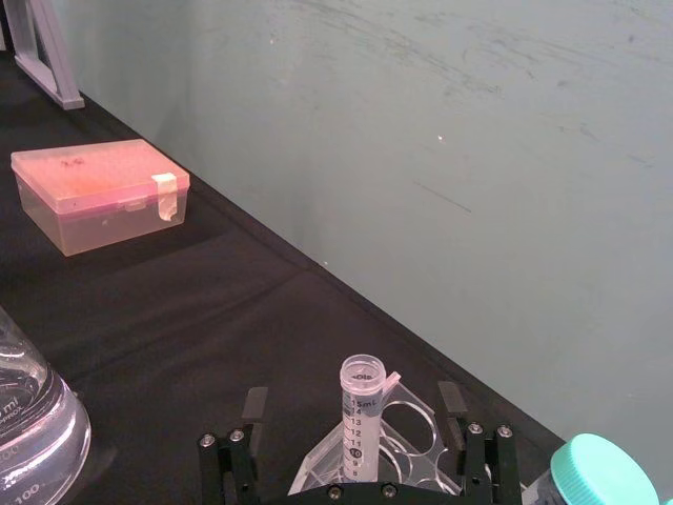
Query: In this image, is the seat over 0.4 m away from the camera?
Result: Can't see any seat
